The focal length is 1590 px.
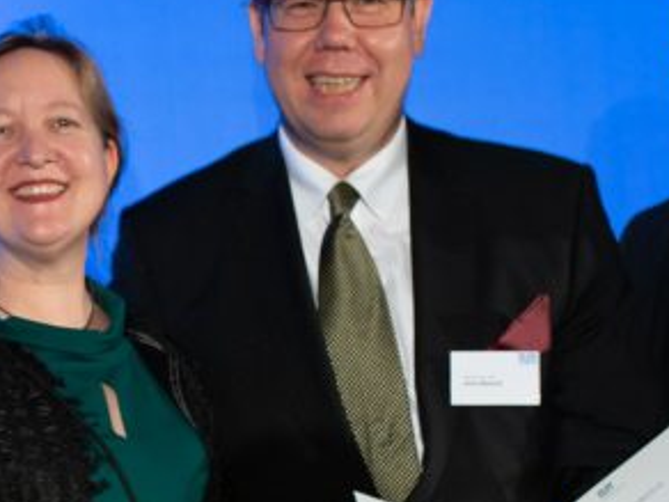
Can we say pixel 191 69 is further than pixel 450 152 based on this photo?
Yes

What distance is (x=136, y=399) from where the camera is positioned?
2594 mm

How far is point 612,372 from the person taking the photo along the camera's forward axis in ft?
9.73

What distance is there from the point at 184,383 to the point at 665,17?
1956 millimetres

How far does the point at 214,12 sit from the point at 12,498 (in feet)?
5.31

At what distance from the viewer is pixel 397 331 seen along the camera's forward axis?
2.90m

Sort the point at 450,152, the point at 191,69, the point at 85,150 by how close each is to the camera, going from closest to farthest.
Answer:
the point at 85,150, the point at 450,152, the point at 191,69

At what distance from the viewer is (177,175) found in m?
3.63

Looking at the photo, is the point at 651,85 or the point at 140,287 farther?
the point at 651,85

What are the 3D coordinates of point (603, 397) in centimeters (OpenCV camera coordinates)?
(49, 27, 297)

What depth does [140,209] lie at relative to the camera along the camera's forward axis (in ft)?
9.93

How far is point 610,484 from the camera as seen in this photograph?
256 cm

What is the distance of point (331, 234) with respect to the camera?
2895 millimetres

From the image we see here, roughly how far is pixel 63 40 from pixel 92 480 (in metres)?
0.74

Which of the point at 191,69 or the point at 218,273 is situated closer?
the point at 218,273

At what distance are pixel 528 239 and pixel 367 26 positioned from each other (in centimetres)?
49

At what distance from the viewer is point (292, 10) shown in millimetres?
2996

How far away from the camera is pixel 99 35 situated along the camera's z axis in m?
3.49

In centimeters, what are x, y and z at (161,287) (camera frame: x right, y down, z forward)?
(-32, 7, 291)

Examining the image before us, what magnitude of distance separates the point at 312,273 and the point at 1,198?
2.14 ft

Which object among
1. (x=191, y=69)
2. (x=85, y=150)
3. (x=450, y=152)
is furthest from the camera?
(x=191, y=69)

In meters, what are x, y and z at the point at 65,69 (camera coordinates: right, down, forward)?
(-0.44, -0.30, 2.60)

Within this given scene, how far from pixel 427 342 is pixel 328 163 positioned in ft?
1.30
